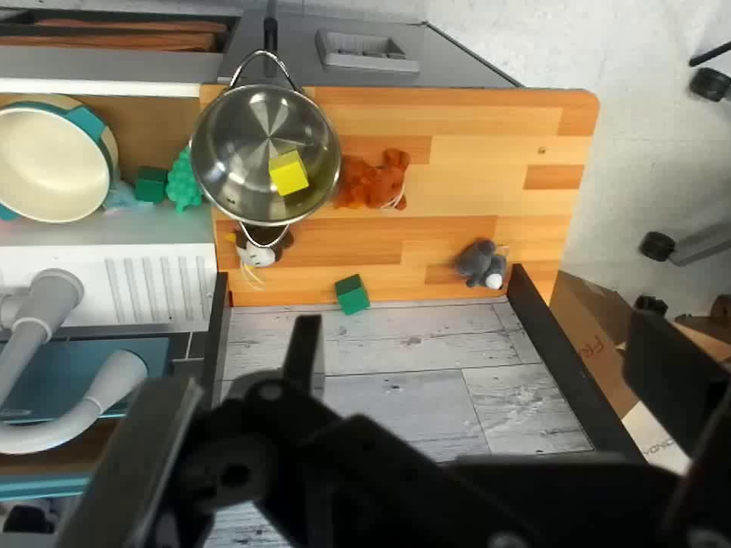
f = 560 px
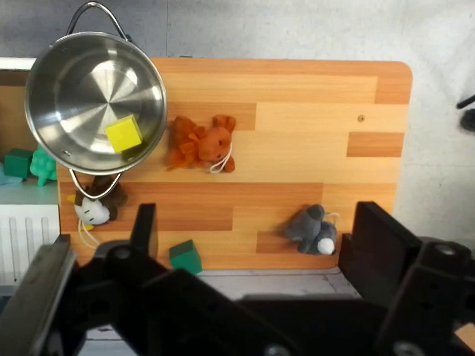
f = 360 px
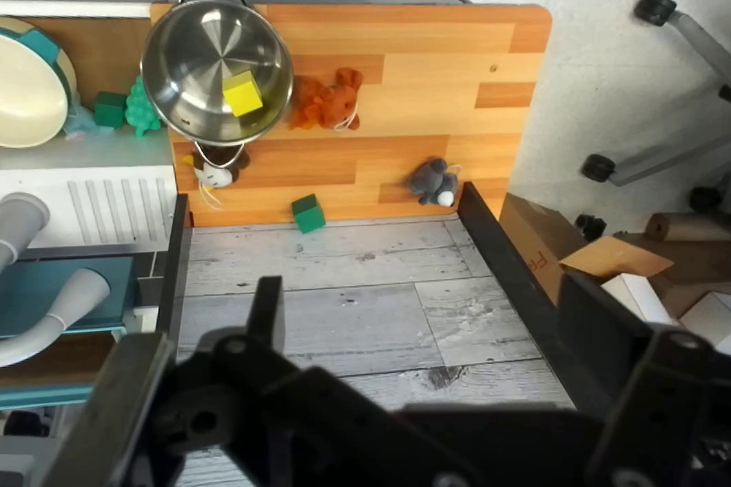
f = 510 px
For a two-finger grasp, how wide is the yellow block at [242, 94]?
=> 3.5 cm
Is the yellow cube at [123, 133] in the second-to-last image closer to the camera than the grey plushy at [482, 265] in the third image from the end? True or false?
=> true
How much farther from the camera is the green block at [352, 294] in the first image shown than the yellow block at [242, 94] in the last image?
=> 14.5 cm
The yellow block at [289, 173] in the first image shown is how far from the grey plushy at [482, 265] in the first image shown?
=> 23.9 cm
